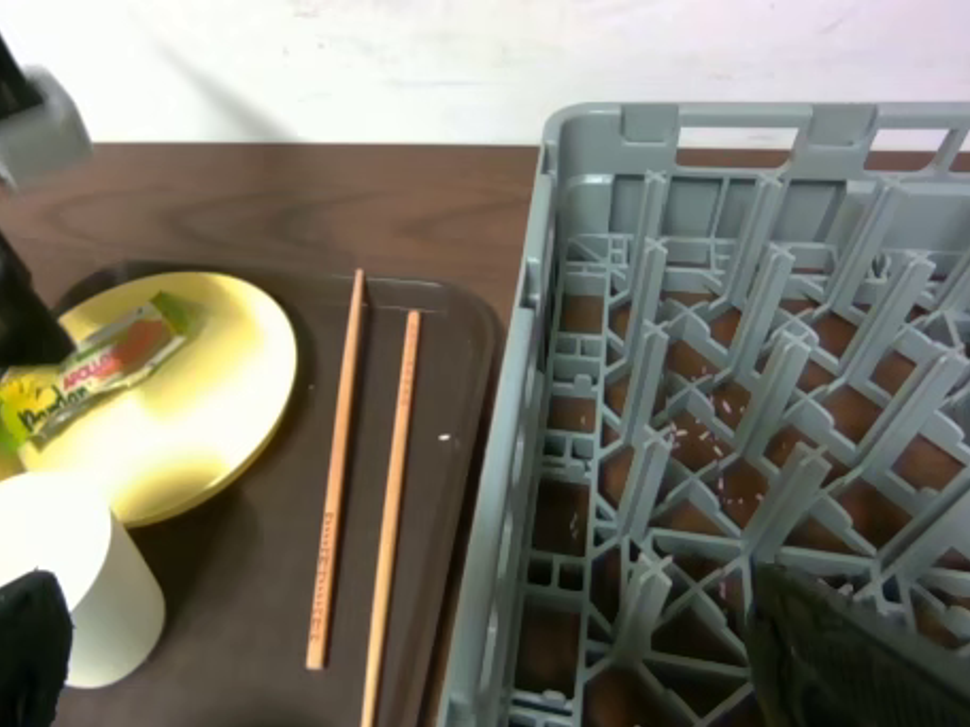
Q1. If the gripper moved sideways into the cup, which side of the gripper, right or left, would trail behind the contact, as the camera sees it?
A. right
B. left
A1. A

Q2. Gripper's leading side when heading for the cup, camera view: left or right?
A. right
B. left
A2. B

